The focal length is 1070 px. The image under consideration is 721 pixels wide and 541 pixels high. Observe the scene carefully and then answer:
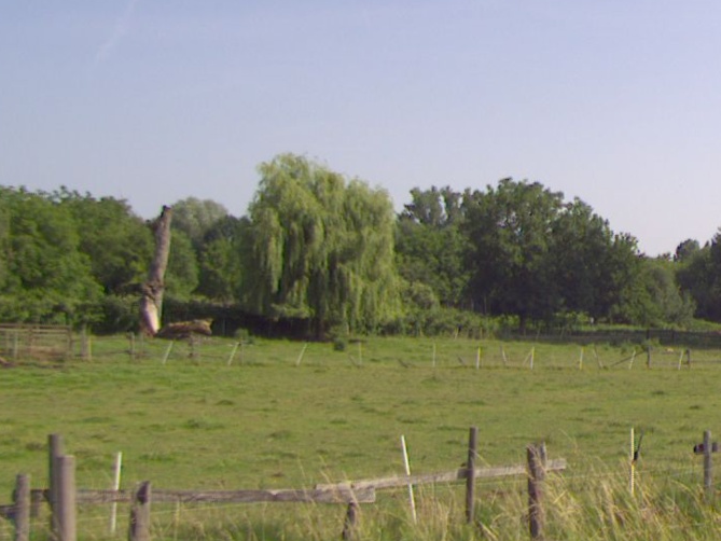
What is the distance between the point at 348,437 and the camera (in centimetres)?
2782

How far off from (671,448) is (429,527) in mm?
11473

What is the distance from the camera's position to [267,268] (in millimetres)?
77029

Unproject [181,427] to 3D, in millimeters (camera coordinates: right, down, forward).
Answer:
(-4706, 4141, 30649)

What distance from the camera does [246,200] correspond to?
7916cm

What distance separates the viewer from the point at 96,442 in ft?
87.5

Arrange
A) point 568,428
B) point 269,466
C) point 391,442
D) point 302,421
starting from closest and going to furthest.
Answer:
1. point 269,466
2. point 391,442
3. point 568,428
4. point 302,421

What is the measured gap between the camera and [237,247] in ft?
261

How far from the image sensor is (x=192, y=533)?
1344cm

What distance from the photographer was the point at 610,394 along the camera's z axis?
142 feet

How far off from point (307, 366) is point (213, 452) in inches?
1231

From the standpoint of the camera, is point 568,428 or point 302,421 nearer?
point 568,428

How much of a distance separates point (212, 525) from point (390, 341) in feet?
218

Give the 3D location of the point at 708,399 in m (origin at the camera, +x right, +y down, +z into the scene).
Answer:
(13.78, 4.92, 40.80)

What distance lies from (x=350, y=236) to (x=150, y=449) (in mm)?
55578

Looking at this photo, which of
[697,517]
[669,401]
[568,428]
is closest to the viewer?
[697,517]

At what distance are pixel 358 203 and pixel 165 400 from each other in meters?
42.0

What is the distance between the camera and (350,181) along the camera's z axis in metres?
80.5

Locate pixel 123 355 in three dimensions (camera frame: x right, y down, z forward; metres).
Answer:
(-11.64, 4.25, 58.06)

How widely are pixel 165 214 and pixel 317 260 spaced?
10.1 meters

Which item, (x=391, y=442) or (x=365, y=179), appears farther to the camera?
(x=365, y=179)

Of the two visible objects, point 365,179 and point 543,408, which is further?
point 365,179

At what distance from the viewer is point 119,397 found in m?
39.4
